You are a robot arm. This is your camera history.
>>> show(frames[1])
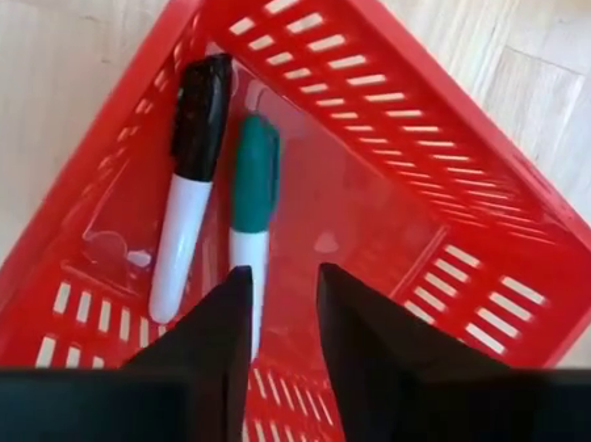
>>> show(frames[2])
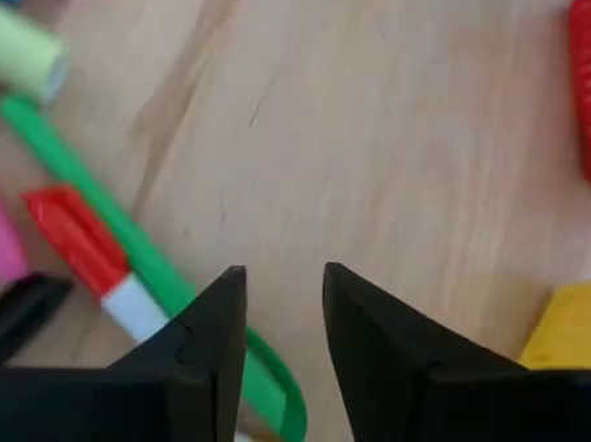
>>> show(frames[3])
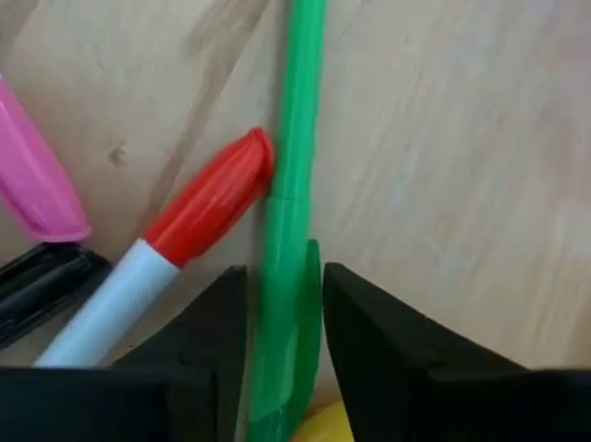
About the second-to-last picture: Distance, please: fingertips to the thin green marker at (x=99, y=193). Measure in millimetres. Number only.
58
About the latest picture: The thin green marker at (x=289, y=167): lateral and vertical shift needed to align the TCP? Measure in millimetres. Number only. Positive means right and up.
(2, 28)
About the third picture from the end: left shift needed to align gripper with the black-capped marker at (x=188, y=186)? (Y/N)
Y
